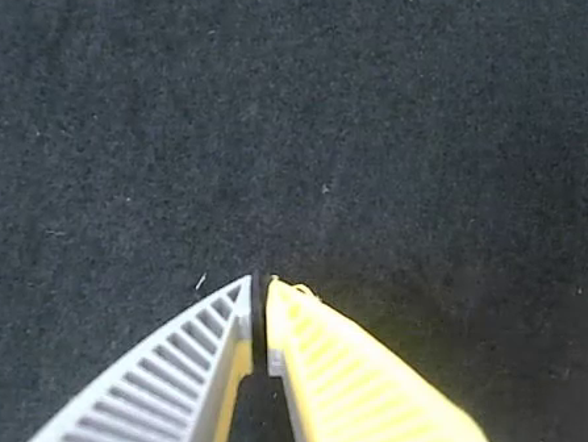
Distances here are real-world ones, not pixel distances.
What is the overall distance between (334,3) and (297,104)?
1.36 inches

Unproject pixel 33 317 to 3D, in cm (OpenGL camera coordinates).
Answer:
(-6.4, -2.4, -14.8)

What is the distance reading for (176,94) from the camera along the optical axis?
16.5cm

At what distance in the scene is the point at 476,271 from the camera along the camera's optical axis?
165 mm

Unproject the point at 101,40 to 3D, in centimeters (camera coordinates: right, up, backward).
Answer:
(-5.3, 5.0, -16.5)

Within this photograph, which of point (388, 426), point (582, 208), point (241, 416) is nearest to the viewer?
point (388, 426)

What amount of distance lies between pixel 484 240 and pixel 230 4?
0.325 ft

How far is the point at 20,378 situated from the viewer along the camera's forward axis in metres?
0.145

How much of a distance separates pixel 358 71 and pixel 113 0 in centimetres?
7.2

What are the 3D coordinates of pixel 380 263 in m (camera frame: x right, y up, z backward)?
(0.023, -0.012, -0.162)

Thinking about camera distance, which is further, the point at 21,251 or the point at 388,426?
the point at 21,251

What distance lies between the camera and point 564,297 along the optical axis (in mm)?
167

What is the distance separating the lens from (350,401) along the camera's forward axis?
97 mm

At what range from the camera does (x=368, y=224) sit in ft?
0.538

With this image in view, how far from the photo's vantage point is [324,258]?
160 mm

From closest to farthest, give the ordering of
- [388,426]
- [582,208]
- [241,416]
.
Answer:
[388,426]
[241,416]
[582,208]

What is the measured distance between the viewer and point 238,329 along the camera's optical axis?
4.76 inches

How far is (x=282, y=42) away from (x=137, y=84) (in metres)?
0.043

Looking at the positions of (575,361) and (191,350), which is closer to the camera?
(191,350)

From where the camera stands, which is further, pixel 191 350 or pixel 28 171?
pixel 28 171

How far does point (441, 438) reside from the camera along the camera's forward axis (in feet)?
0.286

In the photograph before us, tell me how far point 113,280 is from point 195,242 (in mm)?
22

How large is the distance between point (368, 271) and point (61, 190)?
0.084m
